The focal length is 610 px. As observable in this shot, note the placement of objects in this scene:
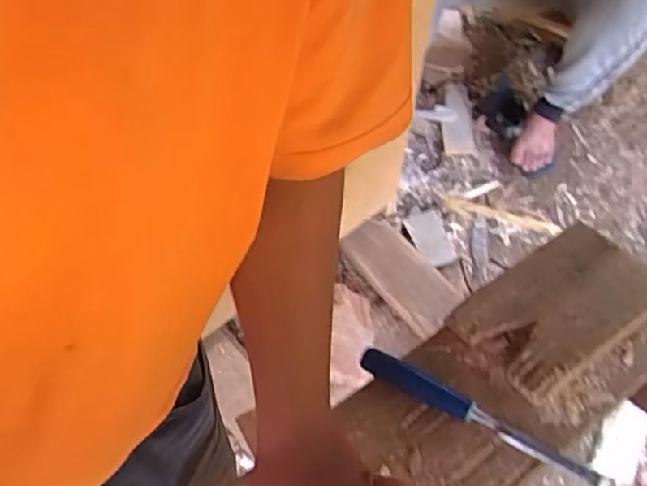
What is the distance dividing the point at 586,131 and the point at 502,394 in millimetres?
1434

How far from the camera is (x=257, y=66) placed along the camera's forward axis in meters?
0.260

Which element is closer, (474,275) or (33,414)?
(33,414)

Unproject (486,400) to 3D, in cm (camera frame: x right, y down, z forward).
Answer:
(15.2, 14.6, 57.7)

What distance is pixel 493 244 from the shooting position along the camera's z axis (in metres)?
1.564

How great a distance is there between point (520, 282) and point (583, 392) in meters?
0.117

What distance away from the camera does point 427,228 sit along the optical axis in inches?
60.79

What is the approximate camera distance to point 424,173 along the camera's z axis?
1.689 meters

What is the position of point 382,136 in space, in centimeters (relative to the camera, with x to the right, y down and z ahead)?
(3.6, -6.4, 36.8)

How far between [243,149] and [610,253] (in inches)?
18.77

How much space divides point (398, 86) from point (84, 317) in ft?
0.695

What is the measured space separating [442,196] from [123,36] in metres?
1.485

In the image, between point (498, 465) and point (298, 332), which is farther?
point (498, 465)

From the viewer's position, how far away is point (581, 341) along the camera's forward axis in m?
0.570

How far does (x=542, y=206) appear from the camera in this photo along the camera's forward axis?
165.3 cm

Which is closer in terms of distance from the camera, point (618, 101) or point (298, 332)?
point (298, 332)

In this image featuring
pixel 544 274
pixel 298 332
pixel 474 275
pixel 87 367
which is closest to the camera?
pixel 87 367

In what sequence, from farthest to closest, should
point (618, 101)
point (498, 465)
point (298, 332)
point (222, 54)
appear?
point (618, 101), point (498, 465), point (298, 332), point (222, 54)

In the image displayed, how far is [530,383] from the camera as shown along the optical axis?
554 millimetres

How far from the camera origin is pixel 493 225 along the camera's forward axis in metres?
1.580

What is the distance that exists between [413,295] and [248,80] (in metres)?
1.174

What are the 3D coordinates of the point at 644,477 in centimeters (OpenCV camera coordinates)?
(75.1, 54.7, 145.7)

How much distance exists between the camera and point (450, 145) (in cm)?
175.3
